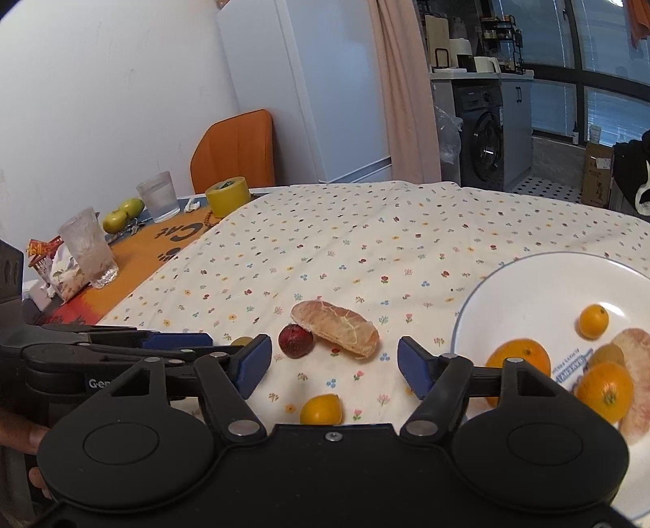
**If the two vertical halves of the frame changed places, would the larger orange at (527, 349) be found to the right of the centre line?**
no

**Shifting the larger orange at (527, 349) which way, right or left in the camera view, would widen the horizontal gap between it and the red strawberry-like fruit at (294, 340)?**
right

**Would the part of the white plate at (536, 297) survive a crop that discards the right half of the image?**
no

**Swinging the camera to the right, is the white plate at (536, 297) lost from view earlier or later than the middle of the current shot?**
later

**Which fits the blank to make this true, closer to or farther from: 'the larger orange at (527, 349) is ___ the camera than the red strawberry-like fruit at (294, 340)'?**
closer to

